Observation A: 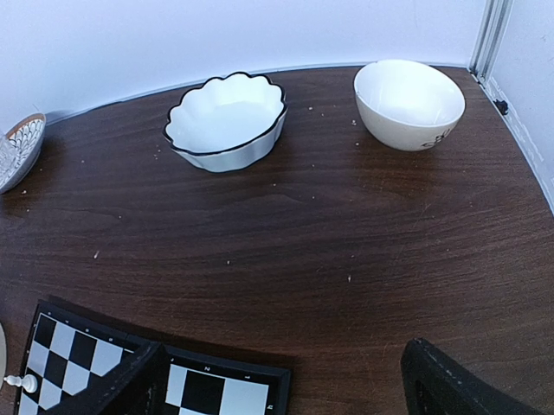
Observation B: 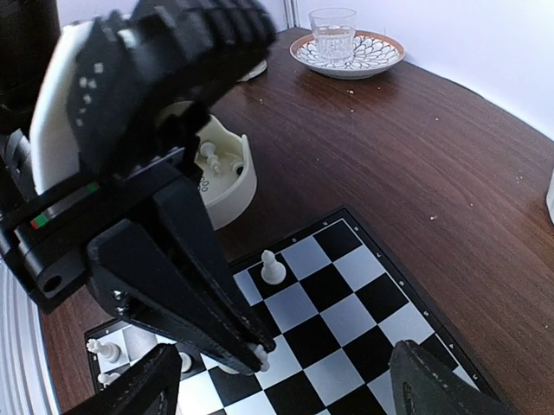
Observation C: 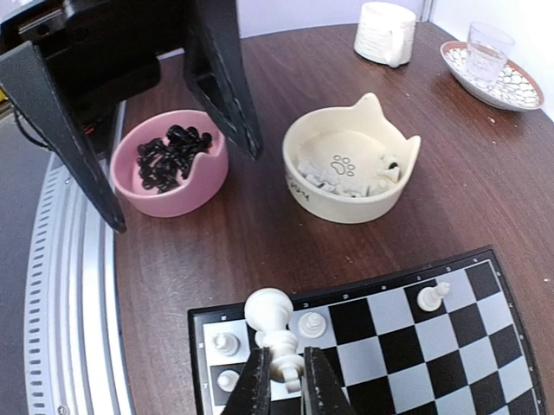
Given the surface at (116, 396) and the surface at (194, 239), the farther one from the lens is the surface at (194, 239).
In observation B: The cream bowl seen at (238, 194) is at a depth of 28.3 cm.
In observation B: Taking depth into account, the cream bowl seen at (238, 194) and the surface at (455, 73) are 45.0 cm apart.
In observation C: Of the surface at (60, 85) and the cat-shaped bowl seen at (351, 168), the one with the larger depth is the cat-shaped bowl seen at (351, 168).
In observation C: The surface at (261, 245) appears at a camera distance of 26.1 cm.
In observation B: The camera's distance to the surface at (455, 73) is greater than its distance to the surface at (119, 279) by 34.7 cm.
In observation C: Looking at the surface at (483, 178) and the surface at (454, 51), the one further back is the surface at (454, 51).
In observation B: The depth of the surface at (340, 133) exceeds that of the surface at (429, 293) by 14.5 cm.
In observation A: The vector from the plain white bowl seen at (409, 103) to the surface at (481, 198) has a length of 13.7 cm.
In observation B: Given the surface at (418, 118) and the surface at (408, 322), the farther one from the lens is the surface at (418, 118).
